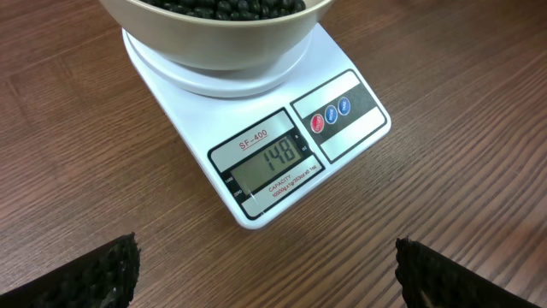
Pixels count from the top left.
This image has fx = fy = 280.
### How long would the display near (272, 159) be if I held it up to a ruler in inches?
2.0 in

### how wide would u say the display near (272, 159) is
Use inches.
0.8 in

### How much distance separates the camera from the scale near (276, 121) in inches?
8.1 in

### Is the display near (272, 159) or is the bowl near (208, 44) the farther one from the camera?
the display

